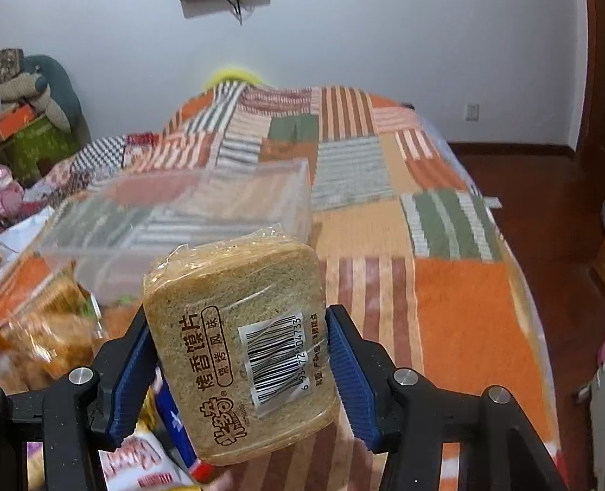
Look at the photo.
**Is point <321, 437> nearer to the camera than point <322, 193>, or the other way round?**
The closer one is point <321, 437>.

**Where along the depth axis is point <439, 125>, counting from the camera?**
Around 1638 millimetres.

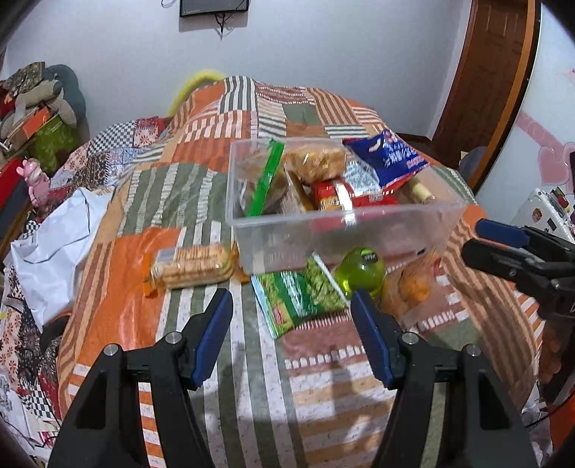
**Is point <234, 131> nearer to the camera than point <344, 404>, or the other way round?**
The closer one is point <344, 404>.

**Where along the depth axis is point <443, 161>, counting from the camera?**
Around 1832 millimetres.

